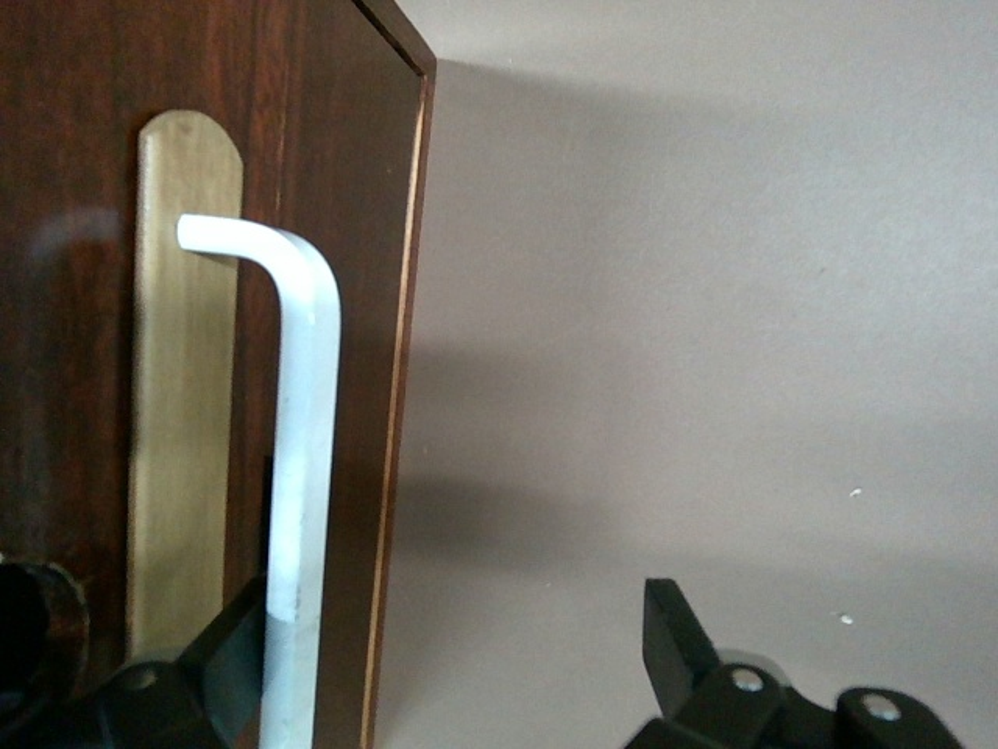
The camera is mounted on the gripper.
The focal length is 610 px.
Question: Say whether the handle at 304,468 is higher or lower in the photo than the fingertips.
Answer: higher

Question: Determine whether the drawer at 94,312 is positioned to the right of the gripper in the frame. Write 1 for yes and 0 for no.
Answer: 0

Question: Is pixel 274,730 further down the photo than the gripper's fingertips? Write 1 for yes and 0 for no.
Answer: 1

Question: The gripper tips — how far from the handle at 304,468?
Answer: approx. 3 inches

